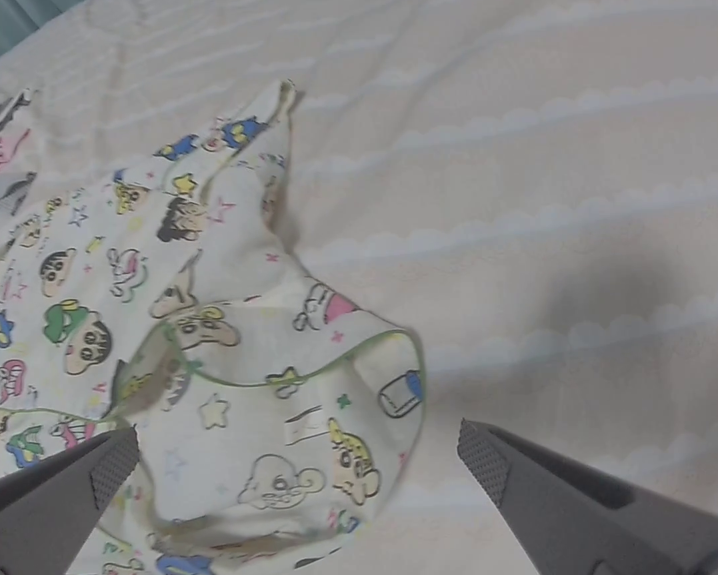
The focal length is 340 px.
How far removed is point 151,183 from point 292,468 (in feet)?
0.82

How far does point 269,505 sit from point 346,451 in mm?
58

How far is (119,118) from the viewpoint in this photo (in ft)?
1.09

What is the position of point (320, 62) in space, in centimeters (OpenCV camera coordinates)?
(-3.1, -22.3, 30.2)

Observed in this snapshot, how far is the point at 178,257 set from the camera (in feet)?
0.81

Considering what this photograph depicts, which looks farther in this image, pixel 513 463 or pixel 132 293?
pixel 132 293

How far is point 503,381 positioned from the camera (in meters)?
0.20

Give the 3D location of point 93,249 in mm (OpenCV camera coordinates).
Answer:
(-244, -32, 257)

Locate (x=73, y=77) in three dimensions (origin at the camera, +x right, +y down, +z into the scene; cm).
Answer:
(-50.7, -38.4, 42.3)

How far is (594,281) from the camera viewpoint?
0.20 metres

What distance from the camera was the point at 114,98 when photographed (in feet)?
1.16

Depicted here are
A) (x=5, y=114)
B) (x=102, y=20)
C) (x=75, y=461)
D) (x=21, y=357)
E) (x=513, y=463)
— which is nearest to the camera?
(x=75, y=461)

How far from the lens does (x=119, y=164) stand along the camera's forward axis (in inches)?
11.72

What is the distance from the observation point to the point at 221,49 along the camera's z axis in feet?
1.15

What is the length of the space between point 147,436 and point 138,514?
0.05m

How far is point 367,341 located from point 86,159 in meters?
0.39

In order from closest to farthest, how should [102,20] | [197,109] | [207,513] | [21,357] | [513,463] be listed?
[513,463]
[207,513]
[21,357]
[197,109]
[102,20]

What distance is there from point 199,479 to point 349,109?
29.4 cm

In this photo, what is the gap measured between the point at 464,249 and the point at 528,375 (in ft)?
0.28

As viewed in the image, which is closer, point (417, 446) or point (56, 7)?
point (417, 446)

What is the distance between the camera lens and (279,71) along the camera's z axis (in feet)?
1.01

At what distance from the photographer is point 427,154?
24.1 centimetres

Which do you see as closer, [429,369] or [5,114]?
[429,369]
